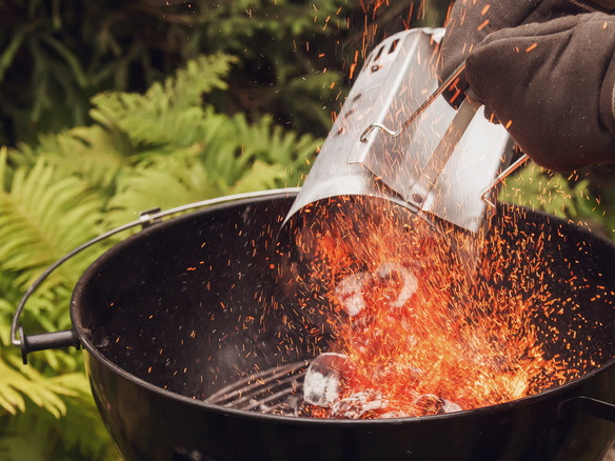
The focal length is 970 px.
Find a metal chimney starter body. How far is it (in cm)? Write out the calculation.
Position in the image: (419, 144)
Edge pixels: (348, 98), (491, 201)
Span in pixels = sqrt((491 - 348)^2 + (201 - 98)^2) = 176 px
True span: about 17.5 cm
Depth = focal length * true span / span in pixels = 970 * 17.5 / 176 = 96.4 cm
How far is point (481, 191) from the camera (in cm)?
94.6
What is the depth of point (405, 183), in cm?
93.8
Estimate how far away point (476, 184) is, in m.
0.952
